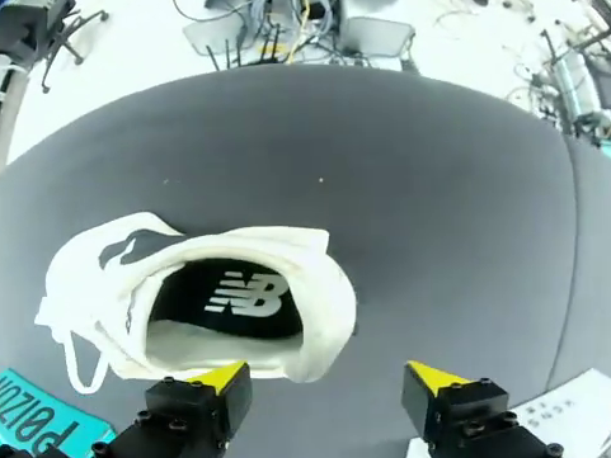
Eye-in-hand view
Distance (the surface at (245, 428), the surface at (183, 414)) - 218mm
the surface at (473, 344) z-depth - 208mm
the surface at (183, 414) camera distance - 57mm
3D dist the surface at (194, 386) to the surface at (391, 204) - 188mm
